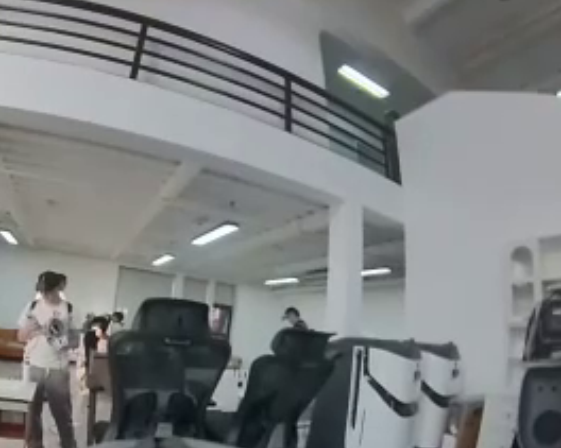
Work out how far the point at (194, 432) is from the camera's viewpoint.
Roughly 1.18m.

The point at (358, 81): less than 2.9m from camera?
No.

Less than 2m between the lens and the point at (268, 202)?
No.

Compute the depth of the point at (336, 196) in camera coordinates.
Roughly 3.07m.

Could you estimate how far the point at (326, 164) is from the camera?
Roughly 3.06m.

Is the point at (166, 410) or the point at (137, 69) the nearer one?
The point at (166, 410).

